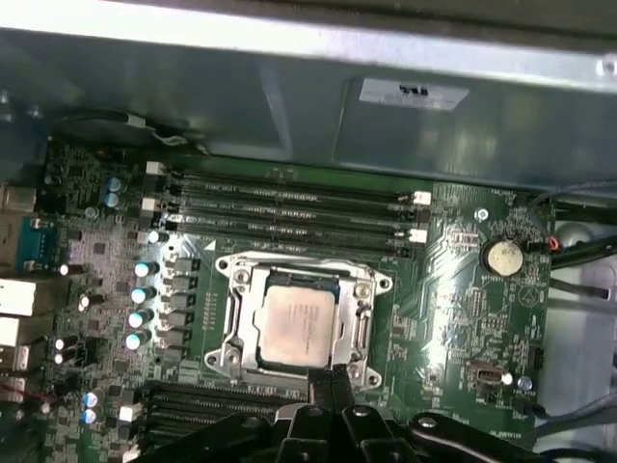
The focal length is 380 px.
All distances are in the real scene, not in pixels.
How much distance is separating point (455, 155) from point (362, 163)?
0.052 m

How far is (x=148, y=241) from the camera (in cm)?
22.3

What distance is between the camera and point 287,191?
0.731 feet

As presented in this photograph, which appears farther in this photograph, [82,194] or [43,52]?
[82,194]

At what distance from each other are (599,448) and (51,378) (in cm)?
33.1

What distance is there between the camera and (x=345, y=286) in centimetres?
21.6

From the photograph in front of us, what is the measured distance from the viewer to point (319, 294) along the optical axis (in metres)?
0.214

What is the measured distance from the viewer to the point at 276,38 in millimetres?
76

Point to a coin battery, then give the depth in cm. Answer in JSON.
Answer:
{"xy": [501, 255], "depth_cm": 21.6}

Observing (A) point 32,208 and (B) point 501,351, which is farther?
(B) point 501,351

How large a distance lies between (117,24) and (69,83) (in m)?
0.081

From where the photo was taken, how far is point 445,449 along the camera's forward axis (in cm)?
9.9

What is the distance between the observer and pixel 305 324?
214mm

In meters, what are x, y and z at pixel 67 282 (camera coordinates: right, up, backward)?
(-0.140, -0.027, -0.222)

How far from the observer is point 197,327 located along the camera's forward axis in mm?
222

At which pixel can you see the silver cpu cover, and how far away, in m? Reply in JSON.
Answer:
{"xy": [363, 319], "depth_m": 0.215}

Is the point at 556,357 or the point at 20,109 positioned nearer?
the point at 20,109

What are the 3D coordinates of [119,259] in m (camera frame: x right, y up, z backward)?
(-0.110, -0.014, -0.224)

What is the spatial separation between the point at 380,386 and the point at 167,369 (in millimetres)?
124
